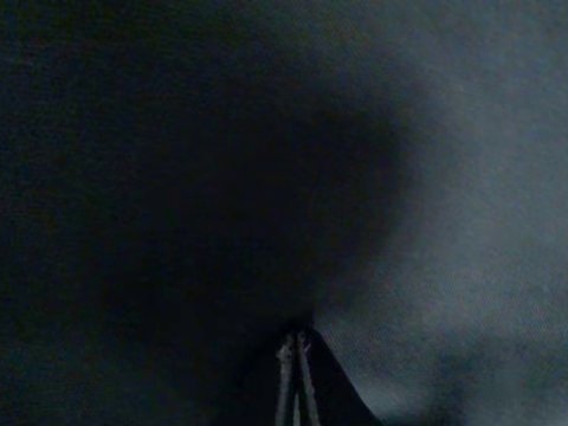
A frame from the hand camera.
What depth does the camera see the surface at x=115, y=255 at?
Options: 8.7 centimetres | 4.6 centimetres
8.7 centimetres
What depth does the camera see the surface at x=350, y=230 at?
Options: 9.9 centimetres | 6.1 centimetres | 3.8 centimetres | 15.9 centimetres
9.9 centimetres
What depth would a depth sensor at the camera report for the surface at x=163, y=241?
Options: 38.6 centimetres | 18.5 centimetres | 4.3 centimetres | 8.9 centimetres
8.9 centimetres
Which is farther away in this picture, the surface at x=176, y=226 or the surface at x=502, y=283?
Options: the surface at x=502, y=283 | the surface at x=176, y=226
the surface at x=502, y=283
